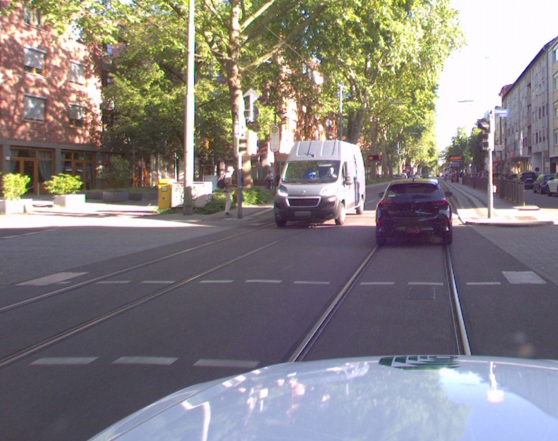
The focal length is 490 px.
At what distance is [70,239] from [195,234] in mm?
2882

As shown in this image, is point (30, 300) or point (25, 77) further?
point (25, 77)

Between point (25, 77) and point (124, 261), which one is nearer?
point (124, 261)

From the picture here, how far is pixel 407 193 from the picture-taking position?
11.8 meters

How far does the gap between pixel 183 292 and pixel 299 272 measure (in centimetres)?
168

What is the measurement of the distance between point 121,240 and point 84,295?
6334mm

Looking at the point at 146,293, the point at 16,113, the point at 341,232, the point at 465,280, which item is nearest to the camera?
the point at 465,280

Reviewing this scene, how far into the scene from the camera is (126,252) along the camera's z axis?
1124 cm

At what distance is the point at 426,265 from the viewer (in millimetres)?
7928

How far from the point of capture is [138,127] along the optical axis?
40.3 meters

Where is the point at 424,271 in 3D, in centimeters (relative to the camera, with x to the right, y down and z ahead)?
(231, 81, 746)

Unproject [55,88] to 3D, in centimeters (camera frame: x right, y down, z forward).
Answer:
(-1430, -902, 3746)

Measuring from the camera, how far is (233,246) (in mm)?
11415

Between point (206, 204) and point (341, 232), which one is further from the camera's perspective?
point (206, 204)

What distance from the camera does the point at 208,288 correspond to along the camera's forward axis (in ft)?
23.7

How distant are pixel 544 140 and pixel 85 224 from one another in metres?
47.4

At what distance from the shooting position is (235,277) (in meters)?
7.82

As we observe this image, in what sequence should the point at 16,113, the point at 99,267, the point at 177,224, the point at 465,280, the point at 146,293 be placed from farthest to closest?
1. the point at 16,113
2. the point at 177,224
3. the point at 99,267
4. the point at 146,293
5. the point at 465,280

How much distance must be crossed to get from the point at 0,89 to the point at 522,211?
101 feet

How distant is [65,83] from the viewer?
38.2 meters

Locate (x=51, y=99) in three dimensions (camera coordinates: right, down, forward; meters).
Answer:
(-14.38, -8.18, 37.10)

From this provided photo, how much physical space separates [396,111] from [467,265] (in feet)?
213

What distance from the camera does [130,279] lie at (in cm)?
829
